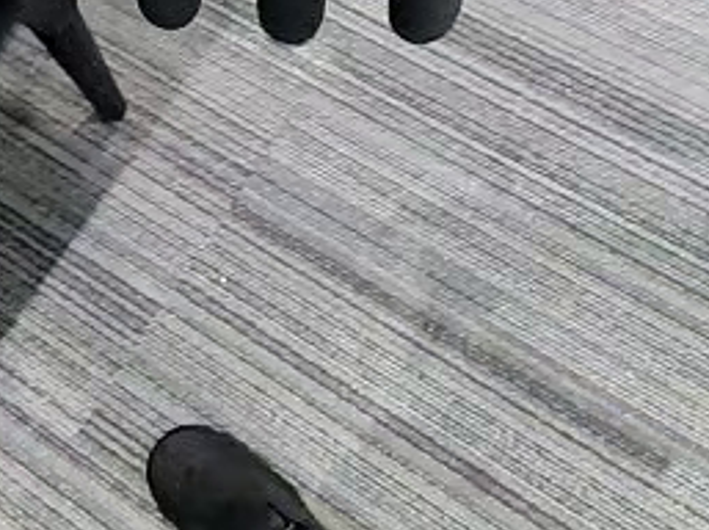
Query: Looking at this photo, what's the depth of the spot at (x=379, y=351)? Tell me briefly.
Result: Somewhere near 57.7 cm.
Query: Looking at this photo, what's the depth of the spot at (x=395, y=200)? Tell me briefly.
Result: Somewhere near 60.3 cm.
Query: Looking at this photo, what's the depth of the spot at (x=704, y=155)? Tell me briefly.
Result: Somewhere near 62.2 cm.
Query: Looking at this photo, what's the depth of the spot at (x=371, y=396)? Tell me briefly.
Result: Somewhere near 57.0 cm.
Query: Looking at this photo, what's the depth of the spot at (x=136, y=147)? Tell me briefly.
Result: Somewhere near 60.5 cm.
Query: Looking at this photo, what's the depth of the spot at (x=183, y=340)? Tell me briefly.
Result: Somewhere near 57.2 cm.
